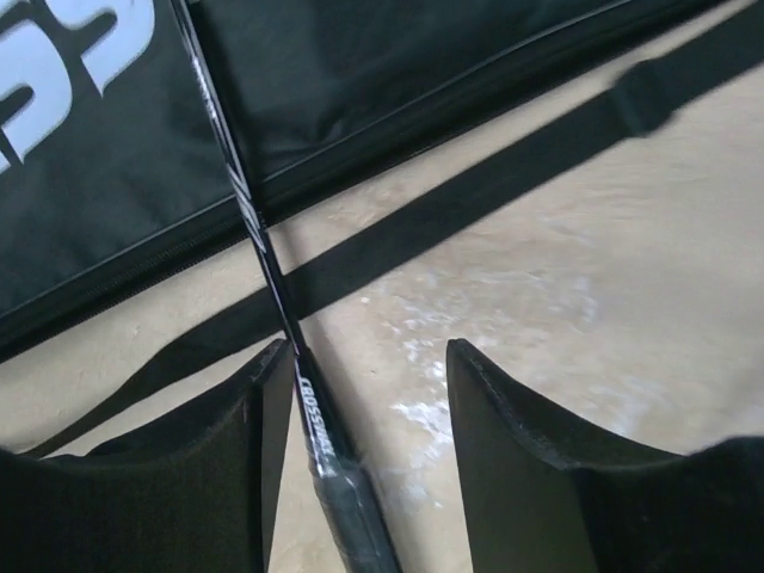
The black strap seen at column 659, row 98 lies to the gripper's right.
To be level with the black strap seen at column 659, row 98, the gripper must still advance 3.3 inches.
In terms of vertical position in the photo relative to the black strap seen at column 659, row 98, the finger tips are further down.
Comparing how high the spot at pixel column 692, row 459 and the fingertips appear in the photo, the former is lower.
